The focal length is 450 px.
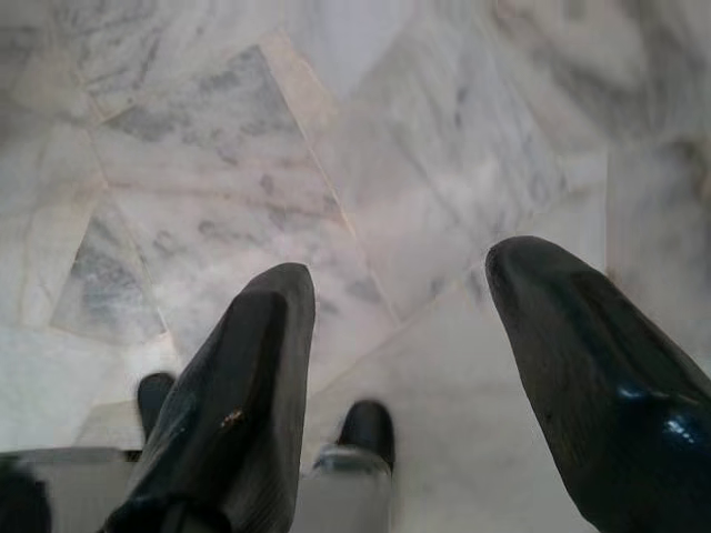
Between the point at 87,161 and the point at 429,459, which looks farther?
the point at 87,161

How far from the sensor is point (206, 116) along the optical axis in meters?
0.70

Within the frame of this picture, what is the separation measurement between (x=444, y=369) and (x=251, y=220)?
1.168 ft

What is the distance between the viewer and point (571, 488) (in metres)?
0.07

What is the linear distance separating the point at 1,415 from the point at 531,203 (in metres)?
0.84

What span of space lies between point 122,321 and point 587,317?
722 mm

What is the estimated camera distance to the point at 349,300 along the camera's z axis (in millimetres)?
648

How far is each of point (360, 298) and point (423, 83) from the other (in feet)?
1.11

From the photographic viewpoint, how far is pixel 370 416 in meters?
0.61

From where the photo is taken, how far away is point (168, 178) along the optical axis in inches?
27.23

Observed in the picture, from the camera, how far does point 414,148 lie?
0.66m

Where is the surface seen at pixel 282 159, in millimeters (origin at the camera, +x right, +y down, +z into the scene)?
(-110, -161, 678)

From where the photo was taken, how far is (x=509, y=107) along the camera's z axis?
2.160 feet

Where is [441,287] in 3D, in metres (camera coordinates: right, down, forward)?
(0.123, 0.031, 0.638)

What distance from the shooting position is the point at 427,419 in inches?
24.50

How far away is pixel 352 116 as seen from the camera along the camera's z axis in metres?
0.68

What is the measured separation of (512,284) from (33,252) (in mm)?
811

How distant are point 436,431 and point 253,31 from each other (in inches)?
26.22

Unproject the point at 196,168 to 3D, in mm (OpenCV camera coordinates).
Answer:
(-246, -151, 689)
